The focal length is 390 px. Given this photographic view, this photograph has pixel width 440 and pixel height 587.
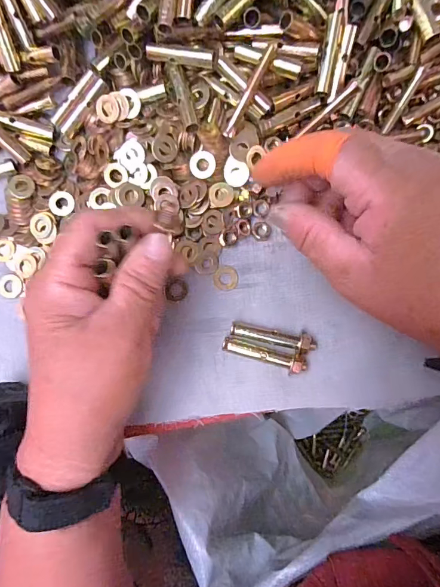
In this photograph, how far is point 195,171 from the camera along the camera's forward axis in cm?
26.0

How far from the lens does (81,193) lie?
274 mm

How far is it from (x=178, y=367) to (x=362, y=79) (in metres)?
0.220

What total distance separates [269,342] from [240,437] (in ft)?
0.785

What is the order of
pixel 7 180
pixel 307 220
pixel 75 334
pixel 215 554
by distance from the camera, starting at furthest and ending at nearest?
pixel 215 554 > pixel 7 180 > pixel 307 220 > pixel 75 334

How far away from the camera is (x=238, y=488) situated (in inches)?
14.87

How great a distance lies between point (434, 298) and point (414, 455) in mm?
208

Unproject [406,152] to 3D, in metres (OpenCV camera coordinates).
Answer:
(0.083, -0.062, 0.178)

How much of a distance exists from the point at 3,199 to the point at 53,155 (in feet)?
0.151

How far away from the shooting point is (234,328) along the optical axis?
25.8 centimetres

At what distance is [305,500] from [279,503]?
0.198 ft

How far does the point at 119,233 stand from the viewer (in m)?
0.192

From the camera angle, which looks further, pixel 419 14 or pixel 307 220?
pixel 419 14

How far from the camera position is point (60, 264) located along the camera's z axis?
0.181 meters

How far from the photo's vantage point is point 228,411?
255mm

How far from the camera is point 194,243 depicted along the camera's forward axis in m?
0.268

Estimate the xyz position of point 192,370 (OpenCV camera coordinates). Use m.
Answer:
(-0.018, 0.052, 0.259)

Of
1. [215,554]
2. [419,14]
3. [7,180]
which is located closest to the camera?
[419,14]

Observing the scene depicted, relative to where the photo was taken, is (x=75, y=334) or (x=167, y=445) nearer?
(x=75, y=334)

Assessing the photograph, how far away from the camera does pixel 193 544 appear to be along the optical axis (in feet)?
0.998

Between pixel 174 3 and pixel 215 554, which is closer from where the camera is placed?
pixel 174 3

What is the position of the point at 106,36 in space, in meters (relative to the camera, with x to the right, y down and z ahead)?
(-0.073, -0.163, 0.262)

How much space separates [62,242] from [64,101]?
0.144 m
